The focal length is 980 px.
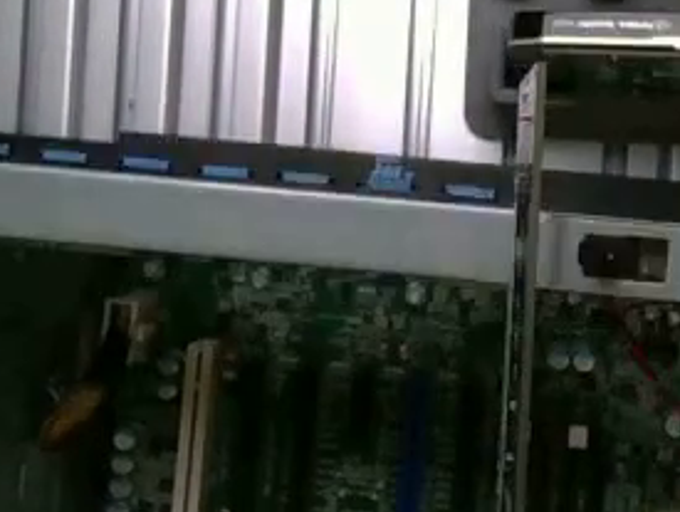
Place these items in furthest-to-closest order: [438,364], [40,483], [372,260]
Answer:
[438,364] > [40,483] > [372,260]

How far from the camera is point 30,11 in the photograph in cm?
40.3

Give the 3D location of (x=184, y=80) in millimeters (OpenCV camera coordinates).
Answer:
(-62, -71, 395)

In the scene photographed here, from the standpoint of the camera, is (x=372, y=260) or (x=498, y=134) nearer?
(x=372, y=260)

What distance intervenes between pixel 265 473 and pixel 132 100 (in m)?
0.157

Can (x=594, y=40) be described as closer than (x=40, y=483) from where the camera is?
Yes

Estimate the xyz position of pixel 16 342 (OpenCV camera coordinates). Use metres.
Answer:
(-0.100, 0.026, 0.317)

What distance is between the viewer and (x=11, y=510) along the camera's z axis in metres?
0.327

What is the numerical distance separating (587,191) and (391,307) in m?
0.087

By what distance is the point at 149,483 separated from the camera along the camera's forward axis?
38.7 cm

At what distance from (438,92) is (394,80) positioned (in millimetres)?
18

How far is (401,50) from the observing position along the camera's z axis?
0.383 m

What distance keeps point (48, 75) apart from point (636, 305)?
0.824ft

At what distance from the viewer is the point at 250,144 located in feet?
1.255

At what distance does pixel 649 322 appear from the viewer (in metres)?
0.358

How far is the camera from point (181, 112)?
1.298ft

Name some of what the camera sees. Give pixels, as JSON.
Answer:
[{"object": "ram", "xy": [525, 330]}]

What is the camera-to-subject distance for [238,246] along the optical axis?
222 mm
